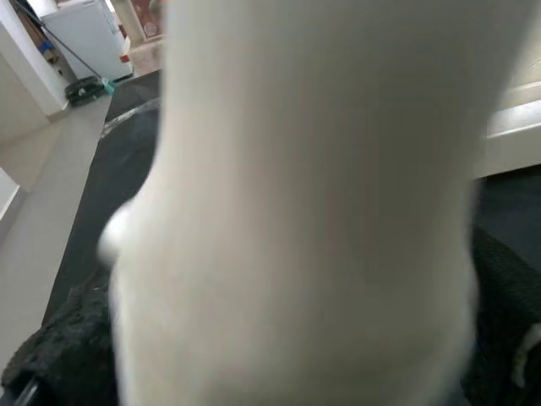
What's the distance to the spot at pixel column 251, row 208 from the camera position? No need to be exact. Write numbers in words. Sixty-six millimetres.
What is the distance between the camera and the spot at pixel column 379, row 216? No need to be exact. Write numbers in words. Sixty-five millimetres.
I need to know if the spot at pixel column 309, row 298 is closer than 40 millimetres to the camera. No.
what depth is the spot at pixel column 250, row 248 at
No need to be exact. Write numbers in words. Sixty-one millimetres.
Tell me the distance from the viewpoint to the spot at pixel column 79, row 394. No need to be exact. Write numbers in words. Fifty-seven millimetres.
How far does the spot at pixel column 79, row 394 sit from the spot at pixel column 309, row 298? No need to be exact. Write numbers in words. Forty-two millimetres.
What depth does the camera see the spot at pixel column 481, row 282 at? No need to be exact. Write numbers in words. Sixty-seven millimetres.
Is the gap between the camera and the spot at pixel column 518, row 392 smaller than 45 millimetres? No.
